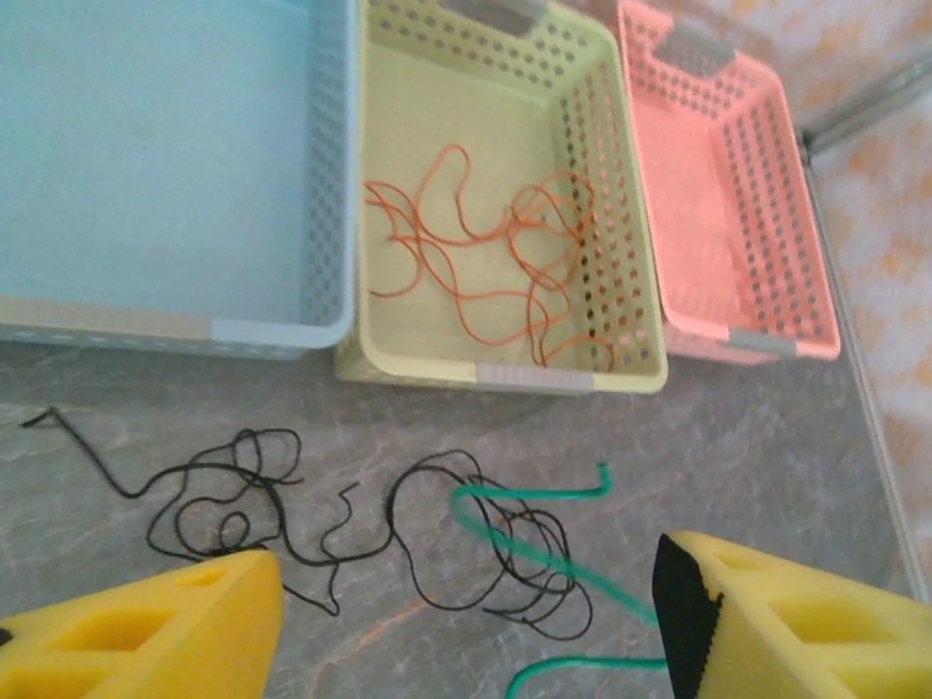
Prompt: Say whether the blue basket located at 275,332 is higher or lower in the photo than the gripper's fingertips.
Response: The blue basket located at 275,332 is higher in the photo.

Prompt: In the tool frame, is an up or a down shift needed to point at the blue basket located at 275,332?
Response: In the gripper's frame, the vertical direction toward the blue basket located at 275,332 is down.

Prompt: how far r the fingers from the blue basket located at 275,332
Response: Around 7.5 in, I'd say.

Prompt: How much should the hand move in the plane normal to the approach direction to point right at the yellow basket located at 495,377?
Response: It's 0.6 in to the right and 3.0 in down in the gripper's frame.

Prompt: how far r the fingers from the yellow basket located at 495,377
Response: Around 8.6 in, I'd say.

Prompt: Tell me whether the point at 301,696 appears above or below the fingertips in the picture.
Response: In the picture, the point at 301,696 is below the fingertips.

